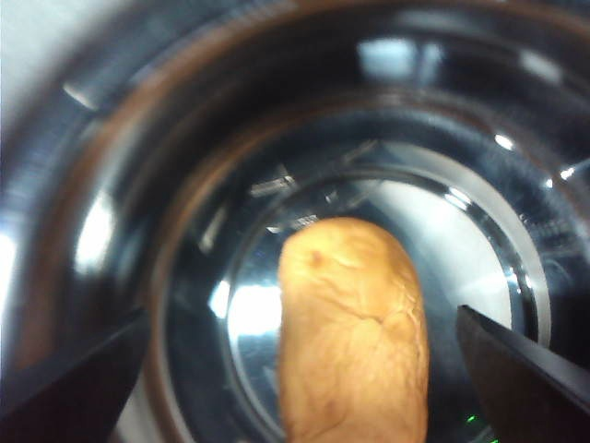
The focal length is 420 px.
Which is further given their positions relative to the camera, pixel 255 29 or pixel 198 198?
pixel 198 198

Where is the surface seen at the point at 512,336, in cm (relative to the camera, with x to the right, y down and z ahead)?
(4.6, 2.6, 9.2)

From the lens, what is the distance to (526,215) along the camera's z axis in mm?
170

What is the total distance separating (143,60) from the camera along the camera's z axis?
13.4 centimetres

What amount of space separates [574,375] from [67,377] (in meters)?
0.094

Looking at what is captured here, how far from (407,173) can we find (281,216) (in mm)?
62

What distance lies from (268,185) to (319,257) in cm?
7.0

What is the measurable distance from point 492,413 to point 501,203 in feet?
0.345

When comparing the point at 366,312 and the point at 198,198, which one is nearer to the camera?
the point at 366,312

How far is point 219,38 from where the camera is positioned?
5.22 inches

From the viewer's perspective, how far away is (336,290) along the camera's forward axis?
0.126 metres

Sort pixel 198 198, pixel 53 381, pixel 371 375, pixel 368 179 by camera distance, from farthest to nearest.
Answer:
pixel 368 179, pixel 198 198, pixel 371 375, pixel 53 381

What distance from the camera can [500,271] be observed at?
19.2 centimetres

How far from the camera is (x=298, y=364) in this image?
125 millimetres

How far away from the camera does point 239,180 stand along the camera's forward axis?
0.603ft

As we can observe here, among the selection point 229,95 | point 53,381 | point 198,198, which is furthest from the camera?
point 198,198

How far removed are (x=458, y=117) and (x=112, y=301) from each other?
0.148 meters

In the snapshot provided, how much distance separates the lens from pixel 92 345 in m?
0.087

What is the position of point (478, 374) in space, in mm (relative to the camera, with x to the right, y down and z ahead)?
(42, 36, 99)

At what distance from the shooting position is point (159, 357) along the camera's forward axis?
0.558ft

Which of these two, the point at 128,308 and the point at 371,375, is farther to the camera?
the point at 128,308

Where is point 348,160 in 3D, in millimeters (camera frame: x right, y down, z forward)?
(21, -28, 193)

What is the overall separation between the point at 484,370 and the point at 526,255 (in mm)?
101
